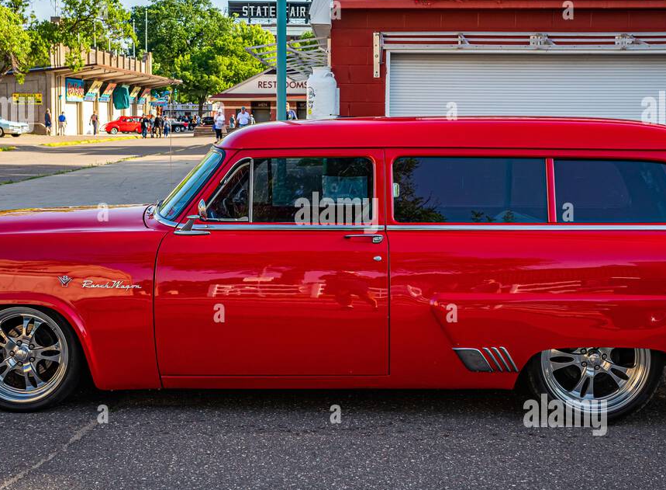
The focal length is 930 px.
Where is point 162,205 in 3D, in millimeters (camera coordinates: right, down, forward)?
(-1023, -237, 5587)

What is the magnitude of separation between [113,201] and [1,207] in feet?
6.04

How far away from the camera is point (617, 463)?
15.0 feet

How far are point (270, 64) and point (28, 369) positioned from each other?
47.3ft

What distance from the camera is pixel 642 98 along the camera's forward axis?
11564 millimetres

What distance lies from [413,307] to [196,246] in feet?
4.03

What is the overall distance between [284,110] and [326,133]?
662 centimetres

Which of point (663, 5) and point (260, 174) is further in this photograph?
point (663, 5)

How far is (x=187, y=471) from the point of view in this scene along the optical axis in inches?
174

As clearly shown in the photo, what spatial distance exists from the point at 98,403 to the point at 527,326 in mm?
2519

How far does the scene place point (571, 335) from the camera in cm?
504

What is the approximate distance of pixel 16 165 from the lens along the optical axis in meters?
28.6

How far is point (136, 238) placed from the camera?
5145 millimetres

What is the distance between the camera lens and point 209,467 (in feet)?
14.7

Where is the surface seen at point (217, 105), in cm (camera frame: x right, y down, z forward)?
(-781, -943, 6301)

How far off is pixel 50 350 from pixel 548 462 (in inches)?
109

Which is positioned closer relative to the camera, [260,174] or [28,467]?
[28,467]

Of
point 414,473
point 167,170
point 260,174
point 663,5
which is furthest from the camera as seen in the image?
point 167,170

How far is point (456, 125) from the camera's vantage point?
5.31 meters

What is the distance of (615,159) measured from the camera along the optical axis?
17.1 ft

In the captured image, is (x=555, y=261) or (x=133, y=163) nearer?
(x=555, y=261)

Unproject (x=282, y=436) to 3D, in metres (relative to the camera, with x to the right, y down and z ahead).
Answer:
(-0.27, 1.02, 4.94)

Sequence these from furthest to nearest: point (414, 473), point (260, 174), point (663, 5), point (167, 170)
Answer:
point (167, 170)
point (663, 5)
point (260, 174)
point (414, 473)
